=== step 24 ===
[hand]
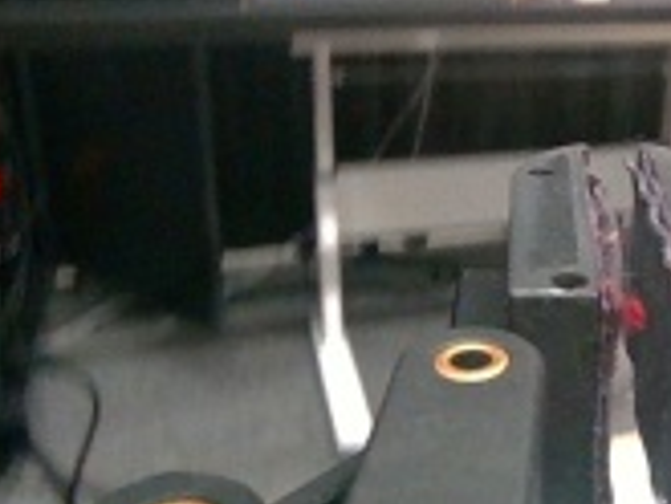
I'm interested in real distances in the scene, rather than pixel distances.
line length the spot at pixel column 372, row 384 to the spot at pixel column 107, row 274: 2 feet
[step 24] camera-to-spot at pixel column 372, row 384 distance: 6 feet
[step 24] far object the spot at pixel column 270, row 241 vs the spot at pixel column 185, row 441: the spot at pixel column 270, row 241
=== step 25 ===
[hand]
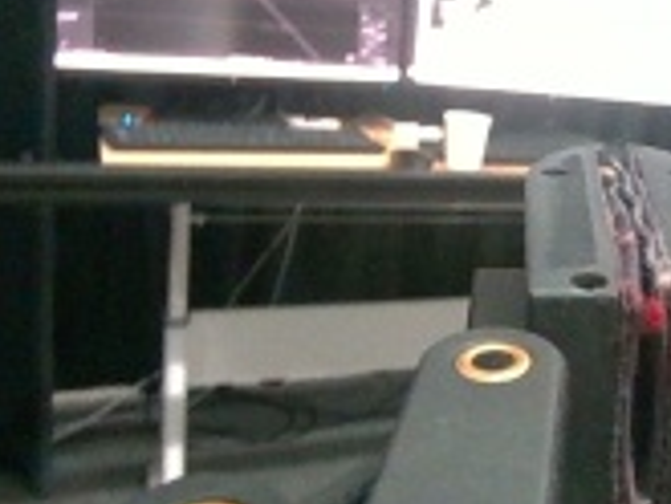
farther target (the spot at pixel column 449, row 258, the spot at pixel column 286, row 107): the spot at pixel column 449, row 258
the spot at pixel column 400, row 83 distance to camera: 5 feet
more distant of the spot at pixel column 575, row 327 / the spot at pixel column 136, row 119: the spot at pixel column 136, row 119
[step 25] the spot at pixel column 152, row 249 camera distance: 7 feet
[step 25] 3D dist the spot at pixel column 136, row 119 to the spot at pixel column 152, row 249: 2 feet
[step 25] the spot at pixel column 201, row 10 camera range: 5 feet
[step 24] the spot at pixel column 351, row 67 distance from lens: 6 feet
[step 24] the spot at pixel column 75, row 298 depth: 7 feet
